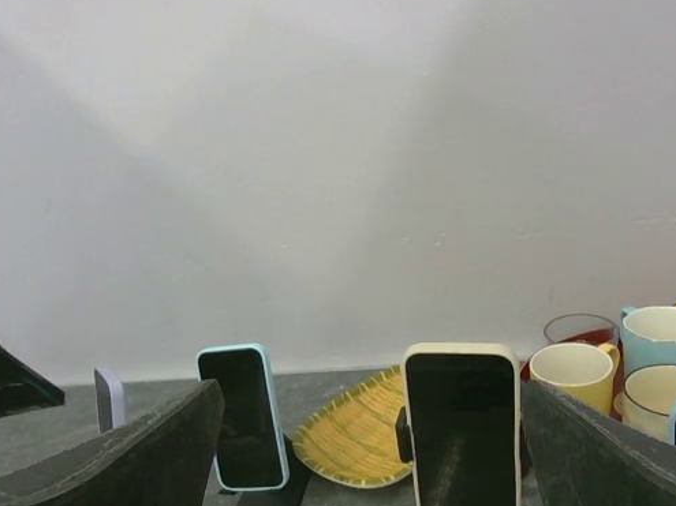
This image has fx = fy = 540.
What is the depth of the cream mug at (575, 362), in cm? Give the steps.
Real size: about 7.9 cm
Opposite edges: (544, 348), (613, 381)
Size in the image = sqrt((613 - 544)^2 + (381 - 348)^2) = 76 px
Depth = focal length * real size / size in the image = 540 * 7.9 / 76 = 56.1 cm
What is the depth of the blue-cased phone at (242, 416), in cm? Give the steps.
Real size: about 15.4 cm
Opposite edges: (230, 345), (256, 490)
Size in the image = sqrt((256 - 230)^2 + (490 - 345)^2) = 147 px
Depth = focal length * real size / size in the image = 540 * 15.4 / 147 = 56.6 cm
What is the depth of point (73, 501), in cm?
7.8
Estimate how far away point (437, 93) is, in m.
0.658
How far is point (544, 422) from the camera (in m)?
0.130
